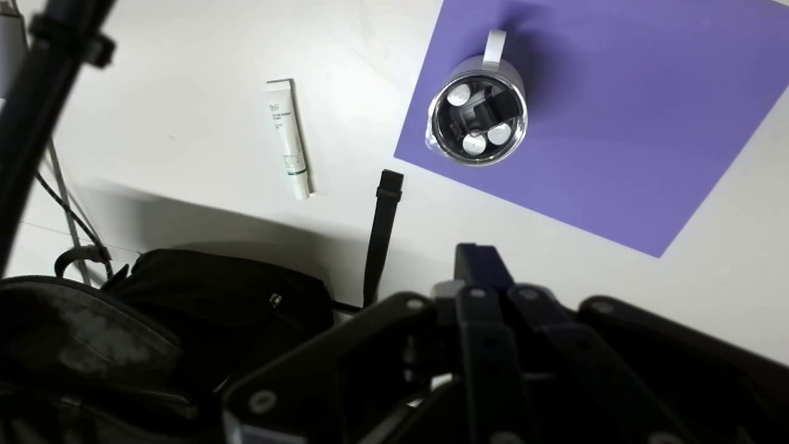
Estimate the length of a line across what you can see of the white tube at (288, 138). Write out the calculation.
Actual size ≈ 14.4 cm
Opposite edges: (278, 80), (300, 199)
Apparent size = √((300 − 278)² + (199 − 80)²) = 121 px
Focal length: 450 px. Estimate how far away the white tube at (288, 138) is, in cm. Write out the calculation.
Depth = focal length × actual size ÷ apparent size = 450 × 14.4 ÷ 121 = 53.6 cm
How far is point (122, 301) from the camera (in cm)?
48.6
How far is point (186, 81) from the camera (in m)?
0.55
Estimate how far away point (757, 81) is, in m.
0.42
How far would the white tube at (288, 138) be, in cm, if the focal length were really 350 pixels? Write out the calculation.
Depth = focal length × actual size ÷ apparent size = 350 × 14.4 ÷ 121 = 41.7 cm
